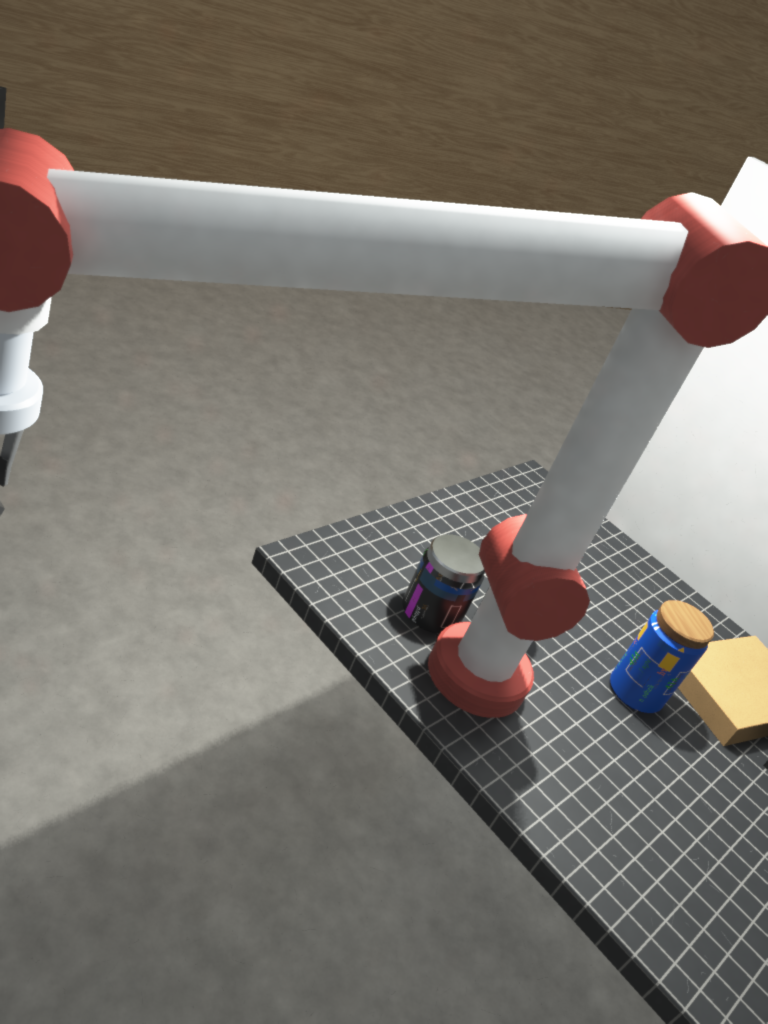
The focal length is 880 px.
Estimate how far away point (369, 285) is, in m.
0.65
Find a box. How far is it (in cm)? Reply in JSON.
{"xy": [731, 689], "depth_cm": 109.9}
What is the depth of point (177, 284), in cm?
365.7
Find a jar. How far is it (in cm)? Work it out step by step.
Position in the image: (661, 656)
Edge pixels: (627, 705), (696, 608)
Size in pixels = sqrt((696 - 627)^2 + (705 - 608)^2) = 119 px
Real size: about 14.2 cm
Distance = focal length * real size / size in pixels = 880 * 14.2 / 119 = 105.0 cm
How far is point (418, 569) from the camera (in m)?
1.04
